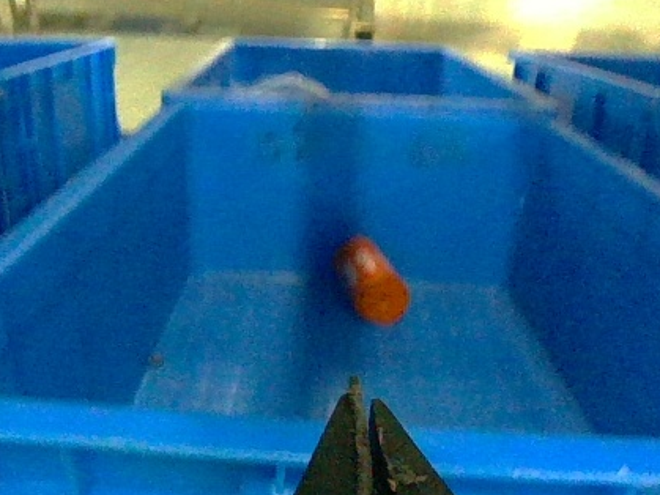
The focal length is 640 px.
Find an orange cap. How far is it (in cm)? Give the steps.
Position in the image: (380, 294)
Opposite edges: (352, 297), (392, 266)
Span in the image = √((392 - 352)² + (297 - 266)²) = 51 px
True span ≈ 4.2 cm
Distance from the camera = focal length × true span / span in the image = 640 × 4.2 / 51 = 52.7 cm
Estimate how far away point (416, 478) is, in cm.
7.8
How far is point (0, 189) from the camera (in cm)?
57.8
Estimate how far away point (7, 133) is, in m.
0.62
